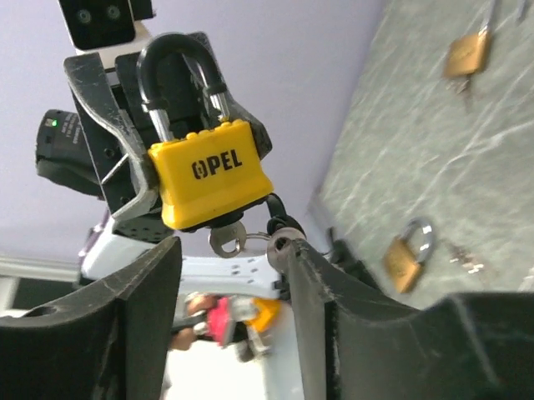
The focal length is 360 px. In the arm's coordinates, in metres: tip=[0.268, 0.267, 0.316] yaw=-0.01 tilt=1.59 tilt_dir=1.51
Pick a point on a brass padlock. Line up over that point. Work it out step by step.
Brass padlock: pixel (404, 262)
Spot straight below the gripper: (236, 243)
Offset right in the image ≈ -0.233 m (as if seen from straight overhead; perspective puts the point's pixel right of the landing spot)
Offset up in the image ≈ 0.188 m (as if seen from straight overhead; perspective puts the point's pixel below the landing spot)
Image right, in the arm's axes = (cos(yaw), sin(yaw)) = (cos(-0.01), sin(-0.01)) = (1.000, -0.010)
Image up, in the arm's axes = (-sin(yaw), cos(yaw)) = (0.010, 1.000)
Move = offset right × image right + offset up × image up = -0.233 × (1.000, -0.010) + 0.188 × (0.010, 1.000) = (-0.231, 0.190) m
Goal = tip + move = (0.268, 0.267) + (-0.231, 0.190) = (0.037, 0.457) m
Distance to move = √((-0.231)² + 0.190²) = 0.299 m
Lined up before the move (within 0.02 m)? 0.299 ≥ 0.02, so no
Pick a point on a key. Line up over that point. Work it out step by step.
Key: pixel (229, 233)
Spot straight below the gripper: (236, 243)
Offset right in the image ≈ -0.006 m
Offset up in the image ≈ 0.009 m
Image right, in the arm's axes = (cos(yaw), sin(yaw)) = (cos(-0.01), sin(-0.01)) = (1.000, -0.010)
Image up, in the arm's axes = (-sin(yaw), cos(yaw)) = (0.010, 1.000)
Move = offset right × image right + offset up × image up = -0.006 × (1.000, -0.010) + 0.009 × (0.010, 1.000) = (-0.006, 0.009) m
Goal = tip + move = (0.268, 0.267) + (-0.006, 0.009) = (0.262, 0.276) m
Distance to move = √((-0.006)² + 0.009²) = 0.011 m
Lined up before the move (within 0.02 m)? 0.011 < 0.02, so yes
